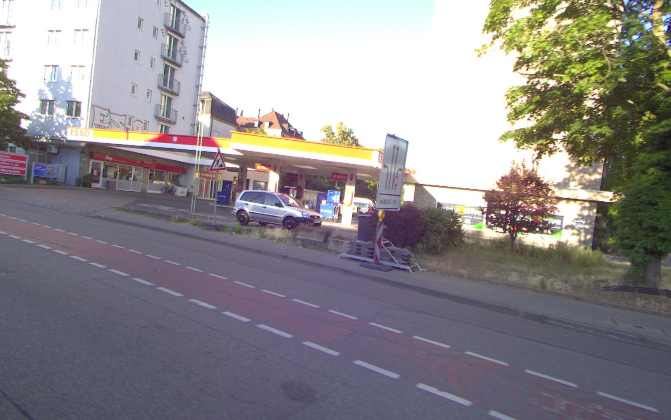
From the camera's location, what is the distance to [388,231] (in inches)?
492

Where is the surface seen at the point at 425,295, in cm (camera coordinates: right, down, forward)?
(197, 181, 876)

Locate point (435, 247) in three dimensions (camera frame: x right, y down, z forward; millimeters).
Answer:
(3311, 1205, 13245)

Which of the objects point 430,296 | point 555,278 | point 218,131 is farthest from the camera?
point 218,131

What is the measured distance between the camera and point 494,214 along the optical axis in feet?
53.5

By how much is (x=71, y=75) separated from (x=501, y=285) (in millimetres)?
36206

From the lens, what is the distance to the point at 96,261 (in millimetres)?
7375

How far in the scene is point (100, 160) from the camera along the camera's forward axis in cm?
3289

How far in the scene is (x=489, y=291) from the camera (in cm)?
935

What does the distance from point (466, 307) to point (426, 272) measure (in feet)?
8.93

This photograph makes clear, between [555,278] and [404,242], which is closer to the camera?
[555,278]

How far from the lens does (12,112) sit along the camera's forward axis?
28087 millimetres

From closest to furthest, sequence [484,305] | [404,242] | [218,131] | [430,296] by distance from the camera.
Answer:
1. [484,305]
2. [430,296]
3. [404,242]
4. [218,131]

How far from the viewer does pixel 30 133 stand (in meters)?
33.7

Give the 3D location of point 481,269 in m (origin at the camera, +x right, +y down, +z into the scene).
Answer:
(4.20, 1.64, 11.47)

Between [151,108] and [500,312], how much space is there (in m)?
37.6

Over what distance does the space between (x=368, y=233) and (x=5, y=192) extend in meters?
21.3

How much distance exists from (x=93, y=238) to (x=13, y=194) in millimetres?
15328

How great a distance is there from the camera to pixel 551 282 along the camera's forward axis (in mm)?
10031

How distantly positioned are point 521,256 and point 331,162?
10.9m

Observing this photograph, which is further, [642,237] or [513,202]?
[513,202]

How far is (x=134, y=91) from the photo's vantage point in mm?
35545
